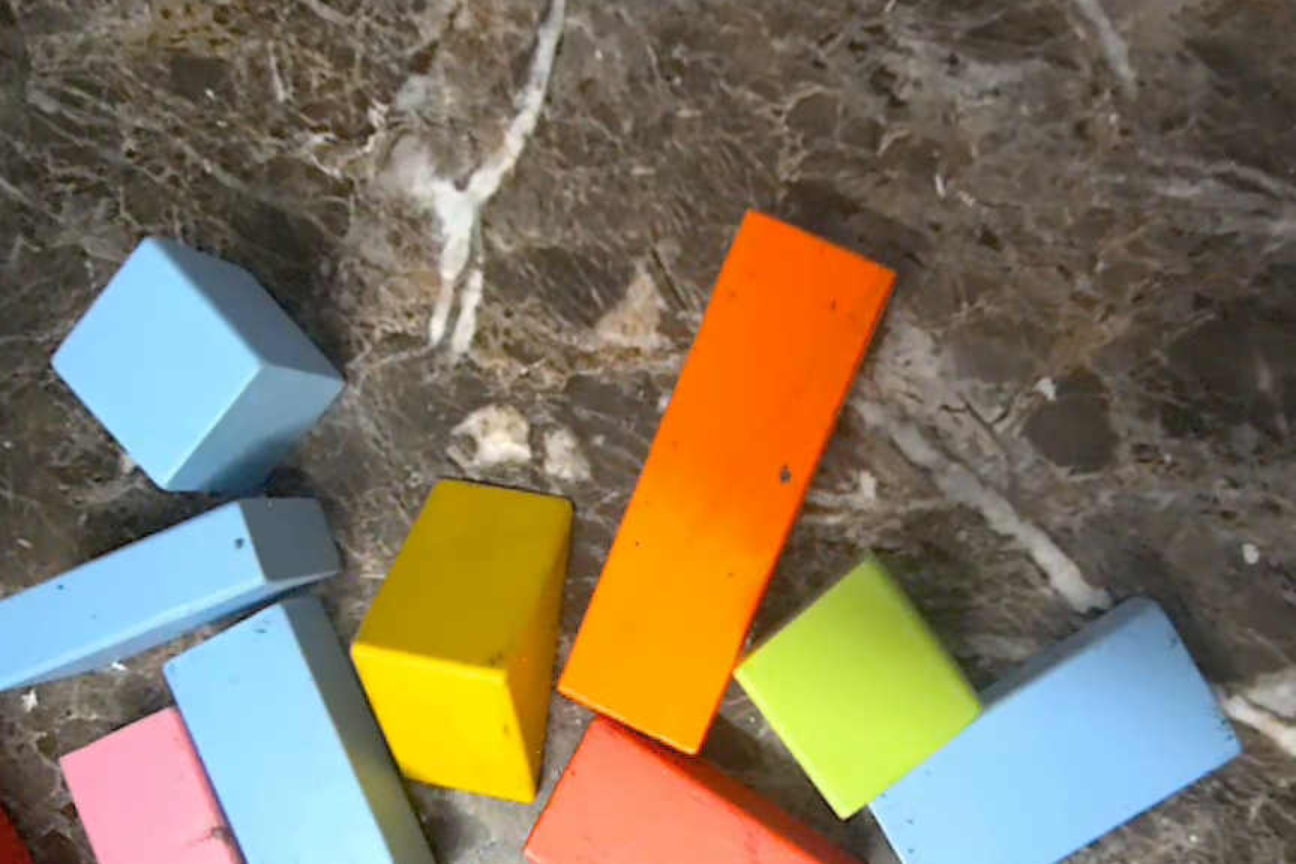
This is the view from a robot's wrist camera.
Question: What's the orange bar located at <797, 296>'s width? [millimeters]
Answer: 28

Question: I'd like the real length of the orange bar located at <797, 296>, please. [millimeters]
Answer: 88

